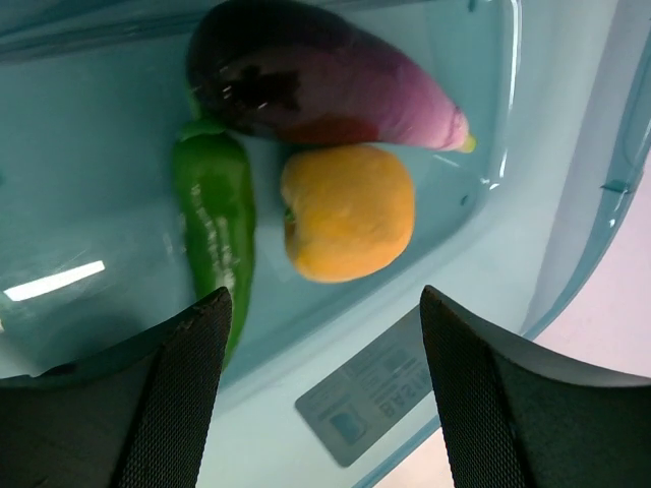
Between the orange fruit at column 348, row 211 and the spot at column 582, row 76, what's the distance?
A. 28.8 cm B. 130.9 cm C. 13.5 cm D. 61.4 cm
A.
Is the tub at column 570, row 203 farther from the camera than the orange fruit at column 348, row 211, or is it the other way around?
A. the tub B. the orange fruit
A.
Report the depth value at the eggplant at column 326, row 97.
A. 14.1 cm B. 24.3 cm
A.
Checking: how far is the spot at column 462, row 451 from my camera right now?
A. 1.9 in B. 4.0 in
B.
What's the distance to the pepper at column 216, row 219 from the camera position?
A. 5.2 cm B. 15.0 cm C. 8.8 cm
B.
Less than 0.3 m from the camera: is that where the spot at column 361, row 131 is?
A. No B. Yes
B.
